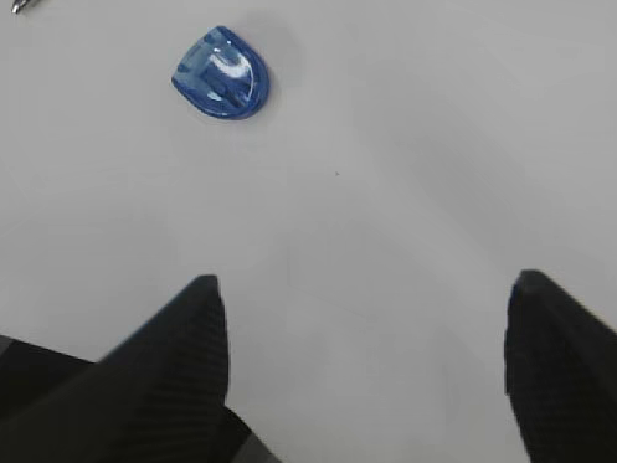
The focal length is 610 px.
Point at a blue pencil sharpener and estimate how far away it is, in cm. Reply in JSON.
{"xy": [221, 75], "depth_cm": 27.7}
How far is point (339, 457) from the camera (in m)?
0.298
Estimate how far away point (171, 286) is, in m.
0.299
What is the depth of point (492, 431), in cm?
29.3
